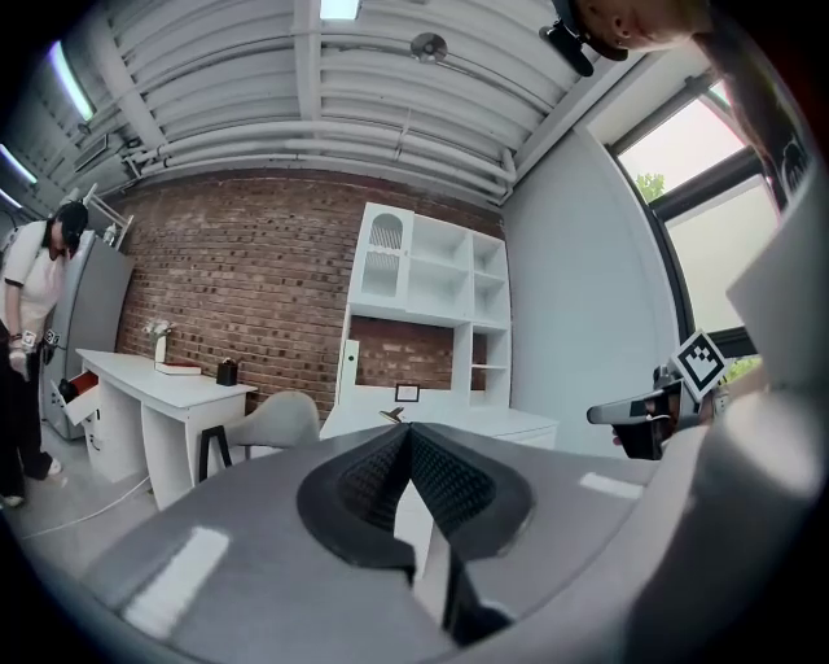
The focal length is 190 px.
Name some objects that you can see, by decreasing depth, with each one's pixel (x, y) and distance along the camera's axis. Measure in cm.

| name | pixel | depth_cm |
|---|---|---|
| small black picture frame | [404, 393] | 116.2 |
| white desk | [359, 407] | 89.0 |
| grey chair | [286, 419] | 78.1 |

